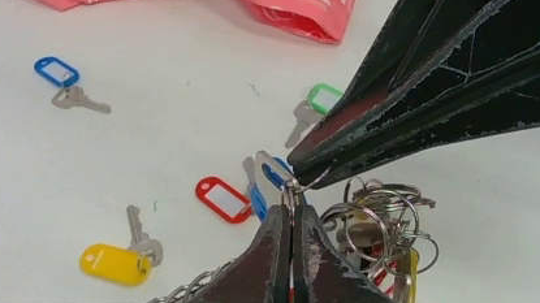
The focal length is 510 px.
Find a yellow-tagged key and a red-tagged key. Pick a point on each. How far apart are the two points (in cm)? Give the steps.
Yellow-tagged key: pixel (115, 264), depth: about 33.2 cm
Red-tagged key: pixel (212, 190), depth: about 37.4 cm
Difference across the image: about 7.3 cm
Depth difference = 37.4 - 33.2 = 4.2 cm
Straight-line distance = sqrt(difference across the image^2 + depth difference^2) = sqrt(7.3^2 + 4.2^2) = 8.4 cm
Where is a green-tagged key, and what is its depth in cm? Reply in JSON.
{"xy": [323, 92], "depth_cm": 42.8}
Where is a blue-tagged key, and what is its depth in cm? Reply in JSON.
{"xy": [54, 69], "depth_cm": 44.4}
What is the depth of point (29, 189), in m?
0.37
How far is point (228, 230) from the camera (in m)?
0.36
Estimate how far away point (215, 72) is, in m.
0.45
